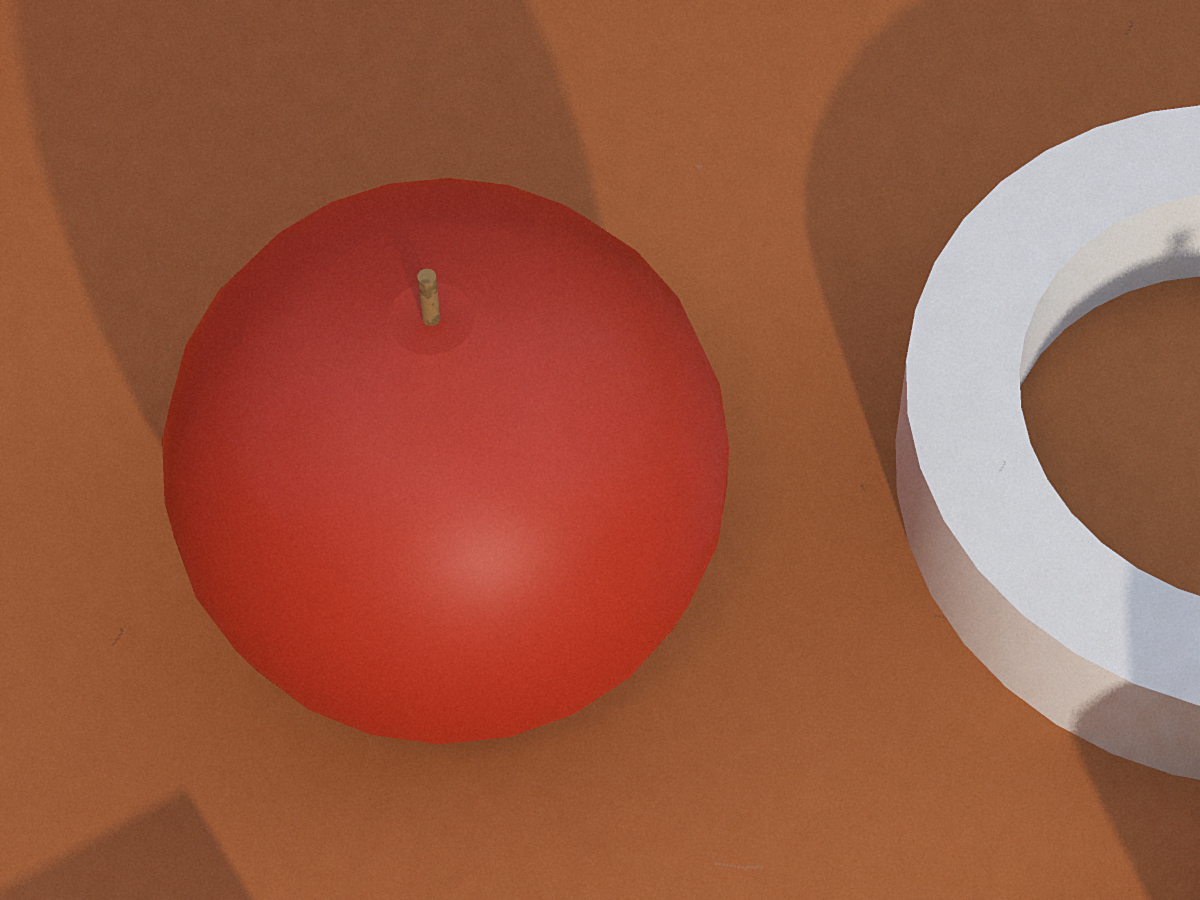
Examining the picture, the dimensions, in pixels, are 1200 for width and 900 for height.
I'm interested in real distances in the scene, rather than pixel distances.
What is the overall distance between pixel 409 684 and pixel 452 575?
0.066 ft

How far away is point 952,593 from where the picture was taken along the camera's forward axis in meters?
0.476

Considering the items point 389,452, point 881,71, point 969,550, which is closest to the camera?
point 389,452

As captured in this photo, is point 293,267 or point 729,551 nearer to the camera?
point 293,267

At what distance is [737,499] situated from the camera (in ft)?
1.625

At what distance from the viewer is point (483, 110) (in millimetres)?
536

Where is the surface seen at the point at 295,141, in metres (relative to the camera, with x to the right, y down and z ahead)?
(-0.052, -0.053, 0.533)

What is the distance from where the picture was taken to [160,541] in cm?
49.3

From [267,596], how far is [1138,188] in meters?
0.162

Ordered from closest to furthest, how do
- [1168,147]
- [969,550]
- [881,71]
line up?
[969,550]
[1168,147]
[881,71]

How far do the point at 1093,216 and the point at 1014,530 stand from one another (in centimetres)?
6.0

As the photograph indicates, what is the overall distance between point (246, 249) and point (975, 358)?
0.126 meters

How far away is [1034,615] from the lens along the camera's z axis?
0.457m

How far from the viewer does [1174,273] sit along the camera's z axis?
514mm

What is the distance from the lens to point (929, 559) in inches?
18.91

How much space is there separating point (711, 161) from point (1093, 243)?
0.072m

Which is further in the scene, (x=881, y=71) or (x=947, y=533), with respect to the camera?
(x=881, y=71)

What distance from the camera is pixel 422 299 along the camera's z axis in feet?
1.367

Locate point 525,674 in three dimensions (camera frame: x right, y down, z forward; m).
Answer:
(-0.010, 0.031, 0.429)

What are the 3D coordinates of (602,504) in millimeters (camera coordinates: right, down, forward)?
(0, 7, 422)

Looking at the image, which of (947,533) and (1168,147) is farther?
(1168,147)

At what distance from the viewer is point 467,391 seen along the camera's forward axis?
0.418 meters

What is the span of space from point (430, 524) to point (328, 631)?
0.023 meters
